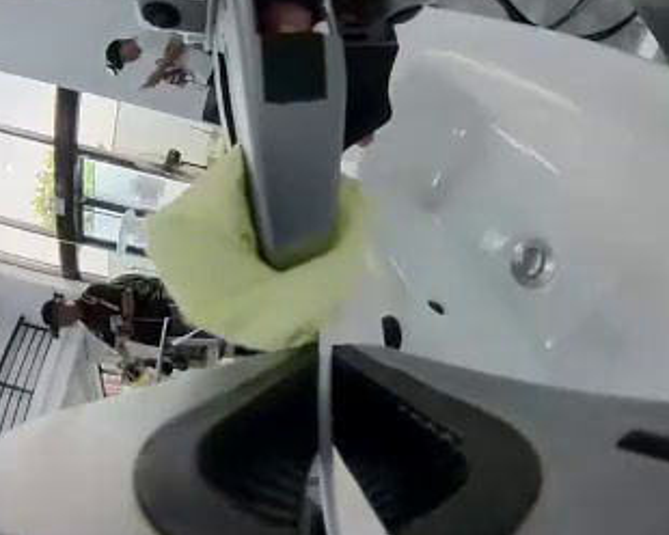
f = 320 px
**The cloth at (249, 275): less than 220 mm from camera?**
yep

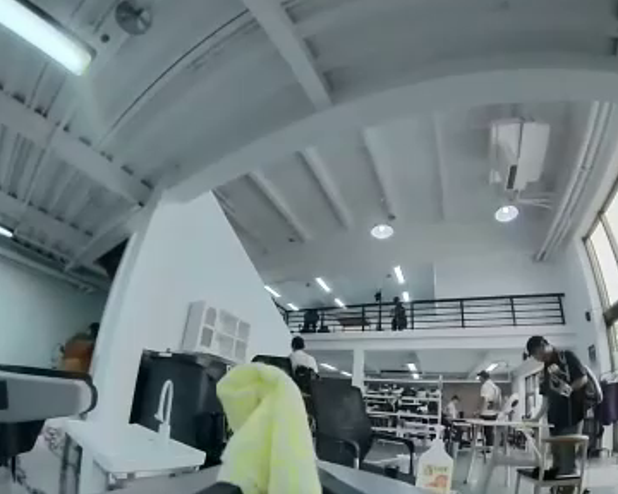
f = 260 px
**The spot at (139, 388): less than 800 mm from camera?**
nope

